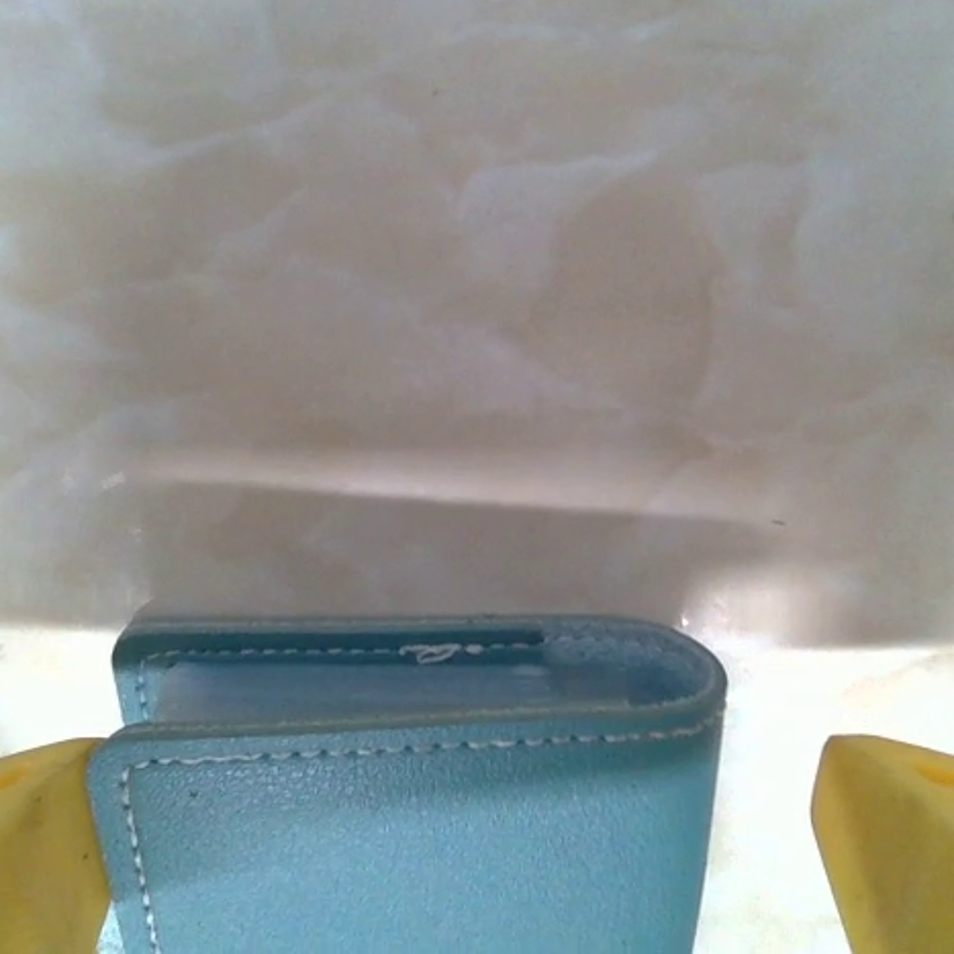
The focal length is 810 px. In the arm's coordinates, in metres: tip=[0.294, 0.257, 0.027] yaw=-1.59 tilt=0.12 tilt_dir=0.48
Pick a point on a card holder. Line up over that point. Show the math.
Card holder: pixel (464, 785)
Where the gripper would land: (473, 776)
Error right in the picture ≈ -0.001 m
Error up in the picture ≈ 0.003 m
Picture right, in the arm's axes = (cos(yaw), sin(yaw)) = (cos(-1.59), sin(-1.59)) = (-0.019, -1.000)
Picture up, in the arm's axes = (-sin(yaw), cos(yaw)) = (1.000, -0.019)
Move = error right × picture right + error up × picture up = -0.001 × (-0.019, -1.000) + 0.003 × (1.000, -0.019) = (0.003, 0.001) m
New position = tip + move = (0.294, 0.257) + (0.003, 0.001) = (0.297, 0.258) m
Length of the move = √(0.003² + 0.001²) = 0.003 m
Lined up before the move (within 0.02 m)? 0.003 < 0.02, so yes
